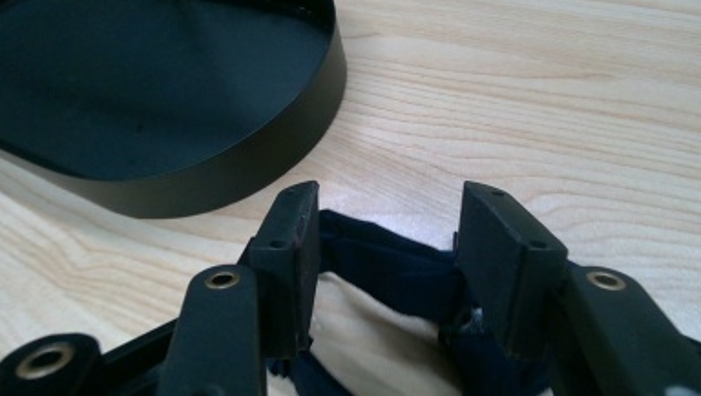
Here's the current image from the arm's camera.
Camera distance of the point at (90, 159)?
0.194 meters
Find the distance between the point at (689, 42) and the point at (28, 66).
0.360 meters
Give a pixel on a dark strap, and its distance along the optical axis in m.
(386, 270), 0.119 meters
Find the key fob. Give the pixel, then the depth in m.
no key fob in view
